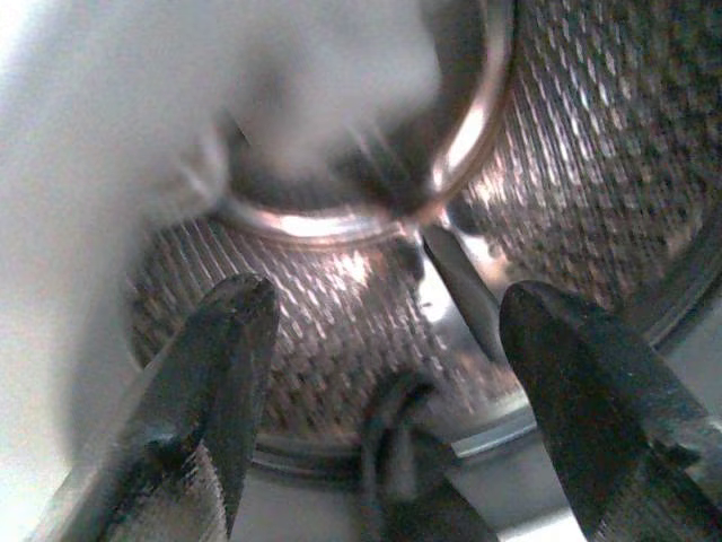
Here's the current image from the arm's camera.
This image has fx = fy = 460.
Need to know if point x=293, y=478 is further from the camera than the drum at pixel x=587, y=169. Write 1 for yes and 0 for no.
0
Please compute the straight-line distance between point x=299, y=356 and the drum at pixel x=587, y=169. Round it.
About 31 cm
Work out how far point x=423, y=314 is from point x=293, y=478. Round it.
About 21 cm
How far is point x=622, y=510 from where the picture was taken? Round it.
About 6 cm
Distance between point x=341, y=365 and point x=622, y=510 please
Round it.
About 37 cm
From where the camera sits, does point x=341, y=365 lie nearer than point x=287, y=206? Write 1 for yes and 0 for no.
1
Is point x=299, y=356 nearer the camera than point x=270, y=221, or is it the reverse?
Point x=299, y=356
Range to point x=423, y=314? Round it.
About 46 cm
